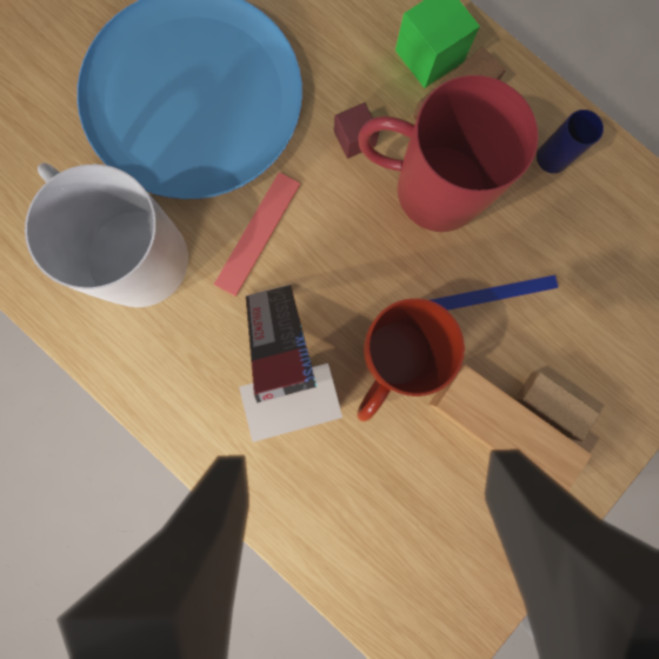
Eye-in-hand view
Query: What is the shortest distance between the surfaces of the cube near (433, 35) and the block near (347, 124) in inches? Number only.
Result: 3
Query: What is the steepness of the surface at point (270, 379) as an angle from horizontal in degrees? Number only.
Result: 49
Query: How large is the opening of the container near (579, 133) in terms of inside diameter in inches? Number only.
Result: 1
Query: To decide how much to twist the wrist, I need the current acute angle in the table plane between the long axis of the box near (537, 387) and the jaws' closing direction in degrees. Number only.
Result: 36
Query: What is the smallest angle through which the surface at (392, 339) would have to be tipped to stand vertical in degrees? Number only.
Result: 90
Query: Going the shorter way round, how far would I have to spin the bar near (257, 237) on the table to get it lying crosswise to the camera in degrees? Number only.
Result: 62
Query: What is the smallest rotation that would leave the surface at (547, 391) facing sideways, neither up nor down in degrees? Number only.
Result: 90
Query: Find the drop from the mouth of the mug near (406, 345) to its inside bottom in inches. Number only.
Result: 3
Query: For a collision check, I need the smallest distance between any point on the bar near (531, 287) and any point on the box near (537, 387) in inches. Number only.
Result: 3
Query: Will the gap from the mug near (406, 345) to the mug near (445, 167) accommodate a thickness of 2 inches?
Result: yes
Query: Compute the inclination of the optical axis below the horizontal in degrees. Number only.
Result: 84
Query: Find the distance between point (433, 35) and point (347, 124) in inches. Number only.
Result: 4
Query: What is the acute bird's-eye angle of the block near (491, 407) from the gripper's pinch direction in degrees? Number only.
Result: 37
